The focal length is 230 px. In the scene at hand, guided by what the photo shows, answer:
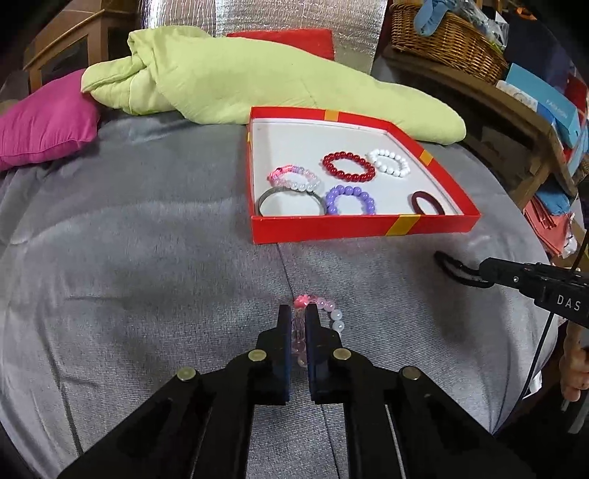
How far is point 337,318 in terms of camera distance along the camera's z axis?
0.144m

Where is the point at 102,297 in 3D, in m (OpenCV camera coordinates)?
(-0.154, 0.036, 0.130)

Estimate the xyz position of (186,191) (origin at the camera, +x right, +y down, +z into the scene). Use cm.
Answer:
(-11.6, -6.7, 21.7)

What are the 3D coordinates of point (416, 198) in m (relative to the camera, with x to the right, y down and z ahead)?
(0.144, -0.065, 0.234)

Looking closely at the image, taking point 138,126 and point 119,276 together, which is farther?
point 138,126

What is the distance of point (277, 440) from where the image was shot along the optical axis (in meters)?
0.097

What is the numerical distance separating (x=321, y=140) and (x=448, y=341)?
29.9cm

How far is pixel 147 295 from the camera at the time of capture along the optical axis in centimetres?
14.0

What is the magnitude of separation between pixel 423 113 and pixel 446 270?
0.387 m

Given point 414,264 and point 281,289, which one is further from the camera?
point 414,264

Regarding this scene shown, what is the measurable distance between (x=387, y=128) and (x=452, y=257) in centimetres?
29.9

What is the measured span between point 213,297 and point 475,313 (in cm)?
22.9

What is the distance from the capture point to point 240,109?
32.1 centimetres

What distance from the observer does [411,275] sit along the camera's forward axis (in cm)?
17.5

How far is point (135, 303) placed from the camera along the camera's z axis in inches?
5.26

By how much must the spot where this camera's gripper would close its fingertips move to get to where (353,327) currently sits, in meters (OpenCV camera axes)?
(0.041, 0.016, 0.014)

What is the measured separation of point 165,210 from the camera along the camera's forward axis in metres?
0.196

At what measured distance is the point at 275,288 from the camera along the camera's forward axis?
0.158 m

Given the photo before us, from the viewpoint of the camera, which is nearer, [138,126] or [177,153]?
[177,153]

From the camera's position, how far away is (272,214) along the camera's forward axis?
201 millimetres

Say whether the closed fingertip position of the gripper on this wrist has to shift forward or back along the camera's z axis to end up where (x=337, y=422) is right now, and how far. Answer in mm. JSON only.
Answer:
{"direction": "back", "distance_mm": 24}

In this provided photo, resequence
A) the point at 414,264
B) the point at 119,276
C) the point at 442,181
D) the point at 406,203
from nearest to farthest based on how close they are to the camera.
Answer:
1. the point at 119,276
2. the point at 414,264
3. the point at 406,203
4. the point at 442,181

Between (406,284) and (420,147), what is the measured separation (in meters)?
0.258

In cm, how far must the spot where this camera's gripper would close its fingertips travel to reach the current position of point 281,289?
3.0

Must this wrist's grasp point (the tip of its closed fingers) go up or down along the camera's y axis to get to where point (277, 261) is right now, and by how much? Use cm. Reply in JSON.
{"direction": "up", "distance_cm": 2.8}

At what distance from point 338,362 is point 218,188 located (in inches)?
8.20

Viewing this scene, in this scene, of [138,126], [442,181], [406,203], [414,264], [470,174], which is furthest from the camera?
[470,174]
